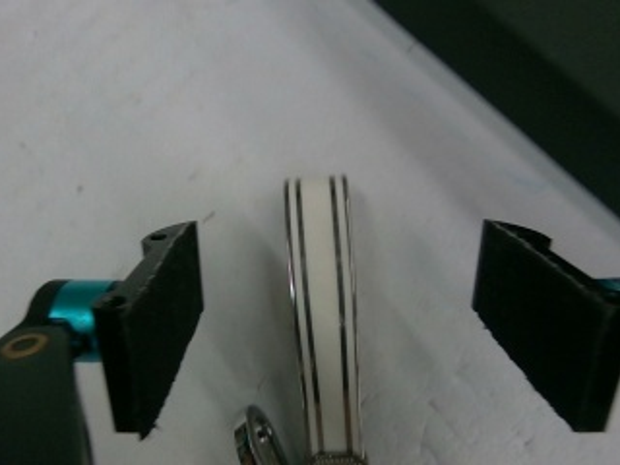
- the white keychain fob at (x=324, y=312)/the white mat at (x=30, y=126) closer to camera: white keychain fob
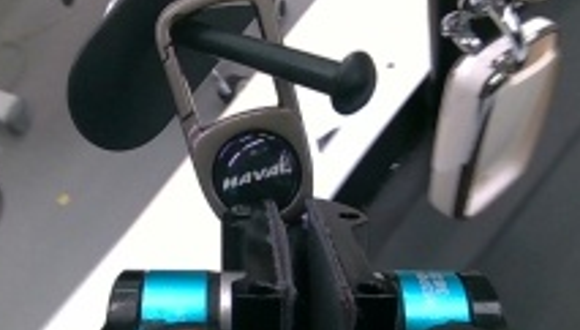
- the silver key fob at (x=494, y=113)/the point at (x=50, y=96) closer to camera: silver key fob at (x=494, y=113)
